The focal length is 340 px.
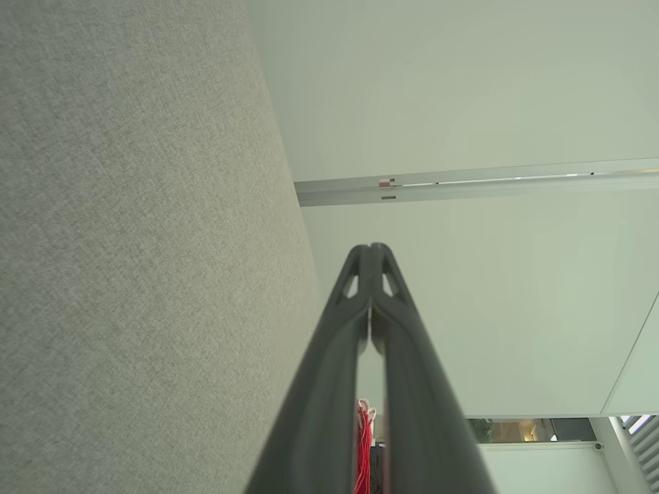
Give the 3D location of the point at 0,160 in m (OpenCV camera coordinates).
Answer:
(-0.123, -0.032, 0.129)

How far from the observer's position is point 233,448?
0.917 feet

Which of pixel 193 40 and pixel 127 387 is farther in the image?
pixel 193 40

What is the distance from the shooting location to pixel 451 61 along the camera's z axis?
0.593 m

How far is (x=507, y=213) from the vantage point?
732mm

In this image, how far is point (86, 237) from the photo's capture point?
0.162 meters

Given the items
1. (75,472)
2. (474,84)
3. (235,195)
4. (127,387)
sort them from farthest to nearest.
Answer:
1. (474,84)
2. (235,195)
3. (127,387)
4. (75,472)

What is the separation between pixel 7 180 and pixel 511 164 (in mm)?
755

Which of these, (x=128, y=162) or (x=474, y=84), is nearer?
(x=128, y=162)

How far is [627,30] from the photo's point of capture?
0.490 meters

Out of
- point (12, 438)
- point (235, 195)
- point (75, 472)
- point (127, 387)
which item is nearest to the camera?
point (12, 438)

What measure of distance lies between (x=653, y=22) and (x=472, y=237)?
0.507m

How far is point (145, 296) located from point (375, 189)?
25.30 inches

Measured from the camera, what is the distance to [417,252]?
0.853 m

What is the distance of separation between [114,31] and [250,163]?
5.93 inches

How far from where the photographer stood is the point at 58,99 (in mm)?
148

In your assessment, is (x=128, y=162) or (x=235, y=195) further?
(x=235, y=195)

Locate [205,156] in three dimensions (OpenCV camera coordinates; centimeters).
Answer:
(-8.9, -6.5, 24.7)

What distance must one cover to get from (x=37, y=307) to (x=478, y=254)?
83.2cm

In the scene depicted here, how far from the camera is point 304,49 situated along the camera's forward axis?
2.085 ft

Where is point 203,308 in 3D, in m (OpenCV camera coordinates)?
(-0.087, 0.043, 0.243)

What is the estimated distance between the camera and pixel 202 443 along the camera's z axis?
0.244 metres

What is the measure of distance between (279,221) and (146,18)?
22.3cm
